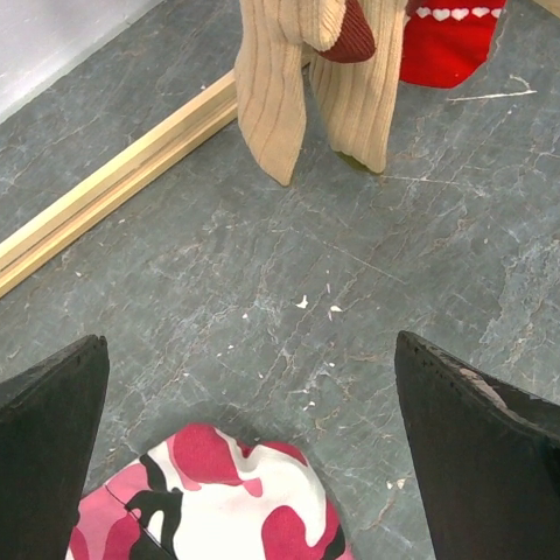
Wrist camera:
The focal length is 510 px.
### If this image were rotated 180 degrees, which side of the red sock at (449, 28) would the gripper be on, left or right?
right

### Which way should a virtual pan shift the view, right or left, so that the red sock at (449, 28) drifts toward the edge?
left

